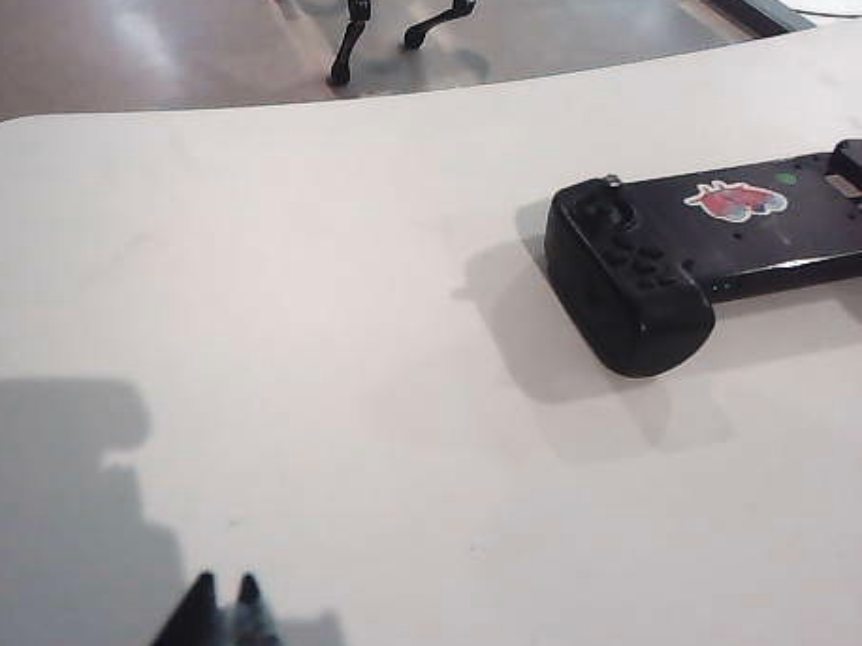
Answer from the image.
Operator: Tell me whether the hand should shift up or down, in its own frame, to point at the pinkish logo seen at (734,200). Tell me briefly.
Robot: You'd move down.
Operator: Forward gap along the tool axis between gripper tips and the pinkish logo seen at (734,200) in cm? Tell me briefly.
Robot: Still 34.4 cm.
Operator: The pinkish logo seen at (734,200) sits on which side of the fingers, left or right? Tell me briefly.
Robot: My answer: right.
